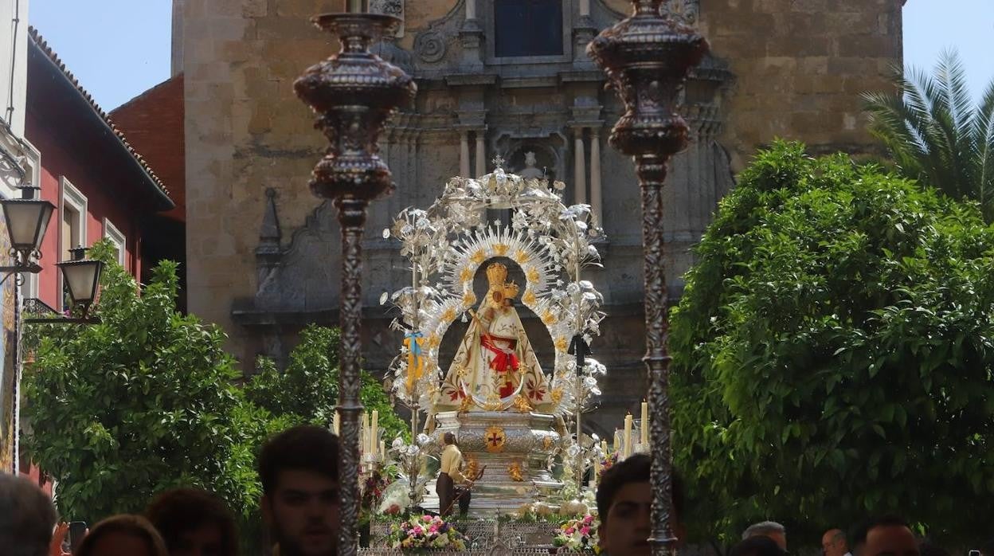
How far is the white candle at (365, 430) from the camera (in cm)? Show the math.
Opposite edges: (366, 411), (363, 455)
True size ~ 41.7 cm
Apparent size = sqrt((366 - 363)**2 + (455 - 411)**2) = 44 px
Focal length ~ 1960 px
Distance from the camera = focal length * true size / apparent size = 1960 * 41.7 / 44 = 1857.5 cm
